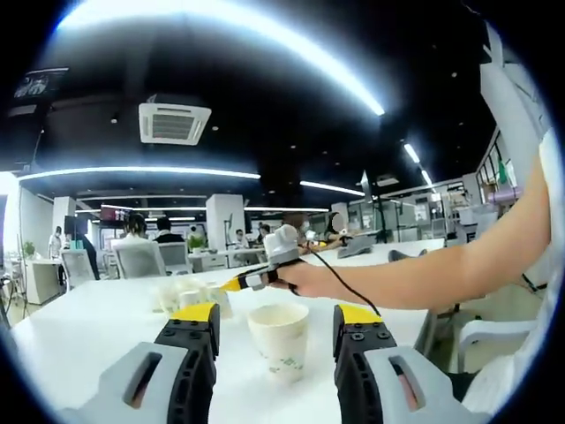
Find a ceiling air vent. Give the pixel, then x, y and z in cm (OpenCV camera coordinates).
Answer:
(173, 121), at (-135.2, -125.2, 184.1)

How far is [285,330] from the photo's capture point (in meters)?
0.167

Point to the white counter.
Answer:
[80, 331]

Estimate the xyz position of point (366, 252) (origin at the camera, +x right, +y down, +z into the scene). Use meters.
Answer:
(0.644, 0.235, 1.279)

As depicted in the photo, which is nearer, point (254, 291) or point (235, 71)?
point (254, 291)

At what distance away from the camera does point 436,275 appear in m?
0.185

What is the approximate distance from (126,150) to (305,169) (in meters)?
3.891

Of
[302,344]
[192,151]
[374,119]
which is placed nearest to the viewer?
[302,344]

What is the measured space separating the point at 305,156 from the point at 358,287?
3712mm

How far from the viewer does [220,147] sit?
118.36 inches

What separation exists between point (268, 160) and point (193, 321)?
12.637 ft

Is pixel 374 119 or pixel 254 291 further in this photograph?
pixel 374 119

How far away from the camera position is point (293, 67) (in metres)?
1.569

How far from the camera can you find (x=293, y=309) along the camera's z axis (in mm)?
218

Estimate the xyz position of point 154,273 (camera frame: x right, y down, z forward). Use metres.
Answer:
(-0.956, 0.399, 1.142)

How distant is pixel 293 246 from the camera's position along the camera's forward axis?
0.422 meters

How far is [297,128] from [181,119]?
1769 millimetres

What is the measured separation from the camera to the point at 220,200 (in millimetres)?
4973

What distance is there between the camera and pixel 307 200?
212.12 inches
